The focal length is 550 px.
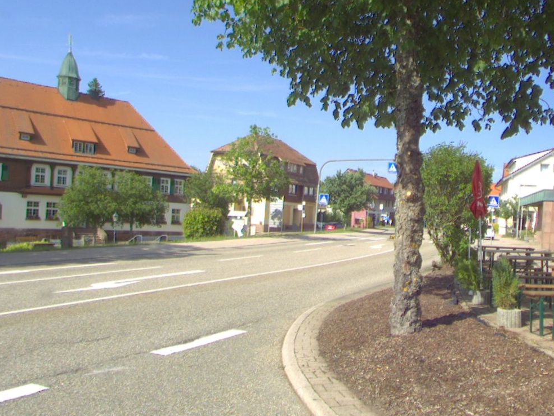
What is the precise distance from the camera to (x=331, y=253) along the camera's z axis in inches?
943

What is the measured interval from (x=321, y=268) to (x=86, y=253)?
818 centimetres

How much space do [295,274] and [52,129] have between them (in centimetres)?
5603

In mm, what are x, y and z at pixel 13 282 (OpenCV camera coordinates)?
(-5410, 1490, 11948)

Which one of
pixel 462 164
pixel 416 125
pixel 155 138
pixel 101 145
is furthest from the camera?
pixel 155 138

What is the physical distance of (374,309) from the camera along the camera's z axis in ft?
27.4

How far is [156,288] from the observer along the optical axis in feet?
38.3

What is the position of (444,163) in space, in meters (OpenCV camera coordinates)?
(4.87, -1.24, 15.67)

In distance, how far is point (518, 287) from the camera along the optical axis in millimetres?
6692

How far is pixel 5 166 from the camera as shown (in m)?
58.9

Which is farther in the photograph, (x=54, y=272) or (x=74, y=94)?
(x=74, y=94)

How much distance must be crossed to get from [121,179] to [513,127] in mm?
63271

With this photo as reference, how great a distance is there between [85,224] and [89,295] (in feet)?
190

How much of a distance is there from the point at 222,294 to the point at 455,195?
8010mm

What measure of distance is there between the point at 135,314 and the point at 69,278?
4684mm

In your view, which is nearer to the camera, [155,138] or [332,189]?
[332,189]

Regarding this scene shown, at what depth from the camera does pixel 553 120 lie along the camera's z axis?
7564 mm

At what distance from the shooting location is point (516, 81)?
7.13 meters

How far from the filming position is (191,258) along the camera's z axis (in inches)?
758

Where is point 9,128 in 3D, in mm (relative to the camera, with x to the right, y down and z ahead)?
(-27887, -7994, 60863)

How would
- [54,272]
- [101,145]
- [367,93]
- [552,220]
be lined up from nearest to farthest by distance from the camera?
1. [367,93]
2. [54,272]
3. [552,220]
4. [101,145]

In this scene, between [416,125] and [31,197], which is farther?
[31,197]

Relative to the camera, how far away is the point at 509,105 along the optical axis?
729cm
